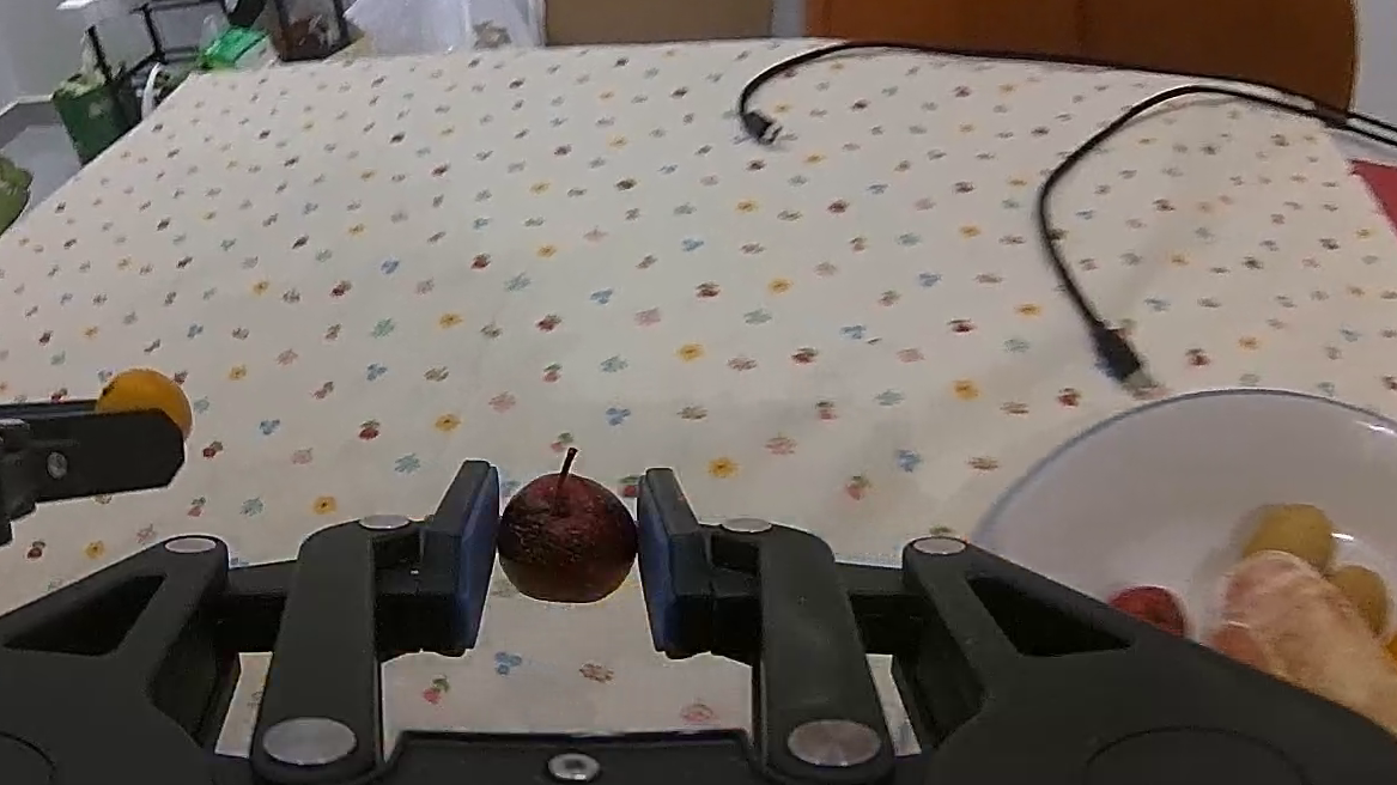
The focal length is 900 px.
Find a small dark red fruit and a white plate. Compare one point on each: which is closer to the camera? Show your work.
Small dark red fruit: pixel (564, 541), depth ≈ 11.9 cm
White plate: pixel (1149, 498), depth ≈ 18.8 cm
Compare the depths: 11.9 < 18.8
Closer to the camera: small dark red fruit
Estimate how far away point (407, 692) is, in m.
0.21
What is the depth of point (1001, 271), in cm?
30.1
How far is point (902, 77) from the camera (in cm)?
42.6
